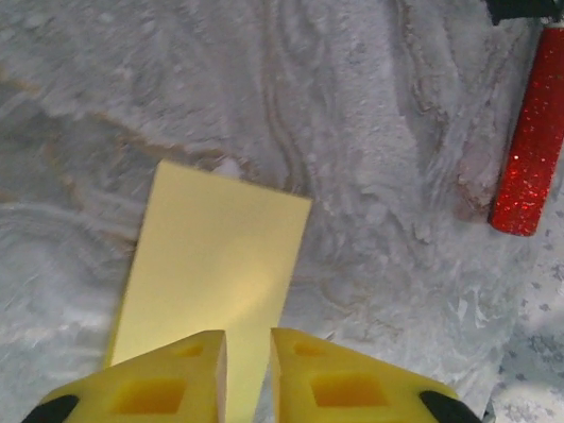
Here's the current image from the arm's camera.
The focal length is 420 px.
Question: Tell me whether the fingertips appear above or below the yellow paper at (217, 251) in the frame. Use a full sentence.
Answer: The fingertips appear below the yellow paper at (217, 251) in the frame.

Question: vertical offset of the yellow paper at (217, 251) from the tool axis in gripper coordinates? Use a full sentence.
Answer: The TCP, moving up or down in the end effector's frame to center on the yellow paper at (217, 251), needs to go 1.5 inches down.

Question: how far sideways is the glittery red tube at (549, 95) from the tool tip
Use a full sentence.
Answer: Seen from the wrist camera, the glittery red tube at (549, 95) is offset from the fingertips by 10.5 inches to the right.

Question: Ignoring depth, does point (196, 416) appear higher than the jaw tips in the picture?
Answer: No.

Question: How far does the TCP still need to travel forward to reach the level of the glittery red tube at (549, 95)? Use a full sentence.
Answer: The forward distance from the fingertips along the approach axis to the glittery red tube at (549, 95) is 11.7 inches.

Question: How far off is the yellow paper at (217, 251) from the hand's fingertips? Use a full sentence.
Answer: The yellow paper at (217, 251) lies roughly 4.1 inches from the fingertips.

